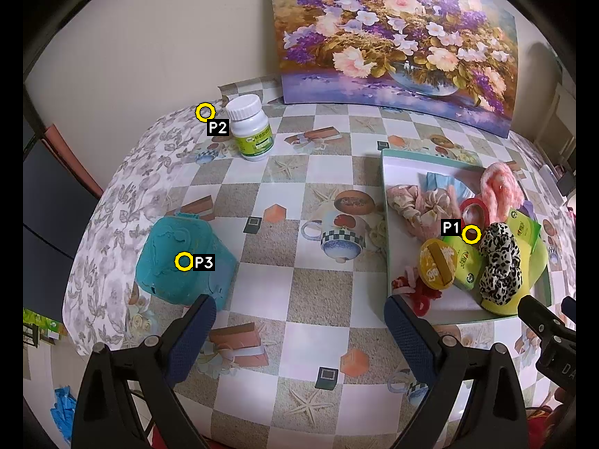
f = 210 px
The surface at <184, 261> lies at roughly 16.1 cm from the camera.
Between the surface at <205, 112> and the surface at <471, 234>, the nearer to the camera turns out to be the surface at <471, 234>.
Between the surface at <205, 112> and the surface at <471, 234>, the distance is 63.3 cm.
